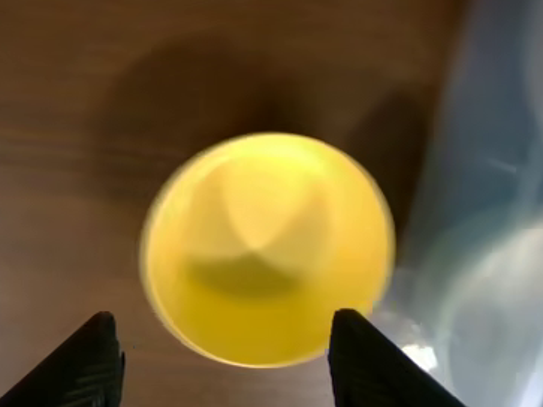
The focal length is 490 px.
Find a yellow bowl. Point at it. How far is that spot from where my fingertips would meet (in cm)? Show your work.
Where the fingertips would meet: pixel (225, 336), depth ≈ 9.5 cm
Yellow bowl: pixel (265, 246), depth ≈ 27.8 cm
Ahead = object depth − fingertip depth = 27.8 − 9.5 = 18.3 cm
Right of the fingertips ≈ 2.1 cm
Down from the fingertips ≈ 1.3 cm
Total distance = √(ahead² + right² + down²) = √(18.3² + 2.1² + 1.3²) = 18.5 cm
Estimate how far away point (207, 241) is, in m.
0.273
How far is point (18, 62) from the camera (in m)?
0.246
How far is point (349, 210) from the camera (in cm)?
26.2
